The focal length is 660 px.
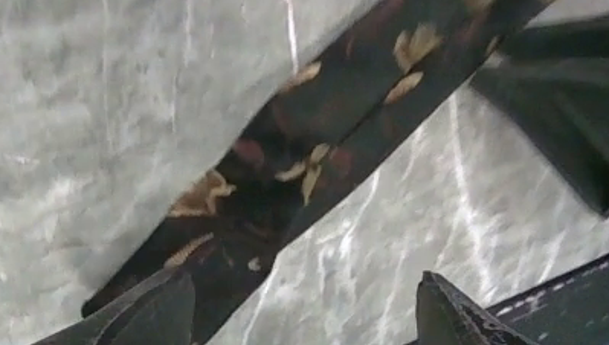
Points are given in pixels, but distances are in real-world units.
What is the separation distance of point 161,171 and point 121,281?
0.042 meters

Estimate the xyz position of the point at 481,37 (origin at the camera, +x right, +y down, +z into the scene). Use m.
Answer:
(0.079, -0.059, 0.292)

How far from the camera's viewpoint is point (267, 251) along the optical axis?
26.4 cm

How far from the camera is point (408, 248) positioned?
12.09 inches

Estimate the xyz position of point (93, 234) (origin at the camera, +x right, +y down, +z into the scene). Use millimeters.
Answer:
(-73, 22, 231)

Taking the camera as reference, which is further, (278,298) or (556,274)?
(556,274)

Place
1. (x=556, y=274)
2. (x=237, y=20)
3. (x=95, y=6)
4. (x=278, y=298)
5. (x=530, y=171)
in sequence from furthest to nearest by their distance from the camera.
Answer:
(x=556, y=274)
(x=530, y=171)
(x=278, y=298)
(x=237, y=20)
(x=95, y=6)

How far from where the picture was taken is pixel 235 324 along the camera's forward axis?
267 mm

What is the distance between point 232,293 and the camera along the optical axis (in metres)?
0.260

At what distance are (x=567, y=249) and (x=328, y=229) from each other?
0.165 meters

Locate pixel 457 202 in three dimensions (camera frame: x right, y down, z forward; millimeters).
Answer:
(74, 15, 317)

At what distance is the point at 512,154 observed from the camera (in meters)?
0.329

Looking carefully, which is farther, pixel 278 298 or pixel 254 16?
pixel 278 298

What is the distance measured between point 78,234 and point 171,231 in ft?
0.108

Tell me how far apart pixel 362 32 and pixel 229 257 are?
10.2cm

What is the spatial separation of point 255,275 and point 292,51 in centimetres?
8.9

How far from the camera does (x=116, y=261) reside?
23.7 centimetres

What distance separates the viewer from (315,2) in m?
0.257

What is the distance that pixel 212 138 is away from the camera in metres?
0.246

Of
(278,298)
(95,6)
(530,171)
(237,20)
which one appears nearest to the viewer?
(95,6)

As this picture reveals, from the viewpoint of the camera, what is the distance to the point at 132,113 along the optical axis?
0.230 m

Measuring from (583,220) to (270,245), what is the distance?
20.4 cm

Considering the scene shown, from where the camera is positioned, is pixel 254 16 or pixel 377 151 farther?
pixel 377 151
